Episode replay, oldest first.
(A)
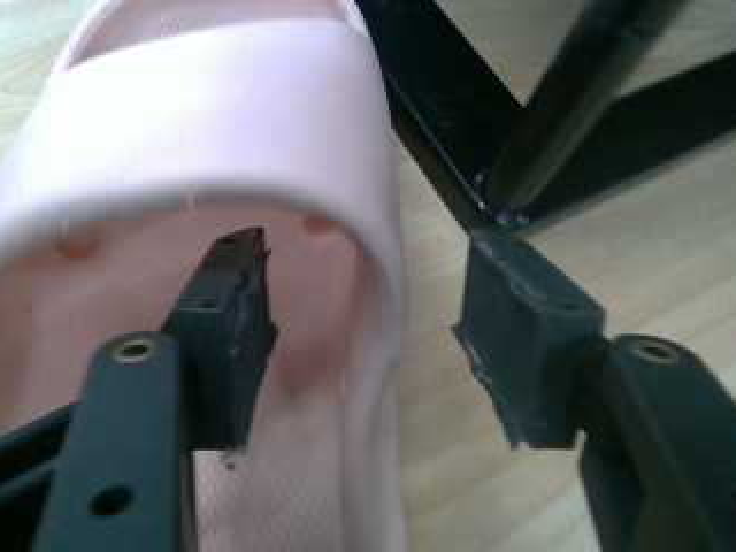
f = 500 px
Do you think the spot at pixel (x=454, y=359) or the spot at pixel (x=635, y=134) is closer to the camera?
The spot at pixel (x=454, y=359)
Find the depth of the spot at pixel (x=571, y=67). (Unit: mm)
108 millimeters
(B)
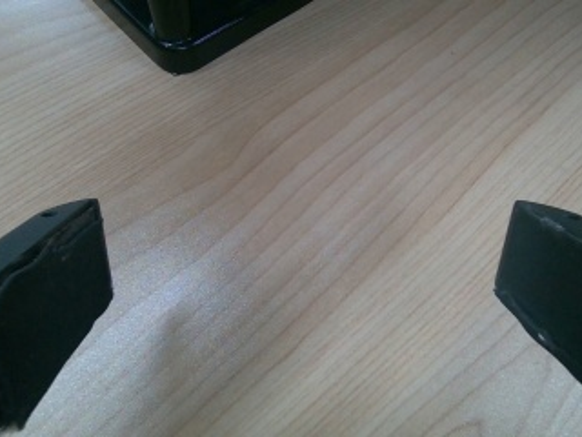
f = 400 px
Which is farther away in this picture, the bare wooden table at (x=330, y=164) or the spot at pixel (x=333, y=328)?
The bare wooden table at (x=330, y=164)
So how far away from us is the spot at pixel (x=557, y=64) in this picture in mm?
192 millimeters
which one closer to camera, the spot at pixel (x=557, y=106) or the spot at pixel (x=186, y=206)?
The spot at pixel (x=186, y=206)
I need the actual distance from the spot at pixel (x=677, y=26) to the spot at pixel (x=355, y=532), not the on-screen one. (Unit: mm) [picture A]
236 millimeters
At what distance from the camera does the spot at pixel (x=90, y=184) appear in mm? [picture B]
145 millimeters
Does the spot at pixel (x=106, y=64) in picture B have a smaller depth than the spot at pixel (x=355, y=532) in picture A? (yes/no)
No
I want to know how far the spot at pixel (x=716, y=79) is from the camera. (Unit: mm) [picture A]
192 millimeters
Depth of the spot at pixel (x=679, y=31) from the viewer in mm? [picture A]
217 millimeters
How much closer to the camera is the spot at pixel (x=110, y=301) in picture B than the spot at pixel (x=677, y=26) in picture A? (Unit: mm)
129 millimeters
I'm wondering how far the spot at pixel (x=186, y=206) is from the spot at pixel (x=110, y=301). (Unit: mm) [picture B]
61 millimeters
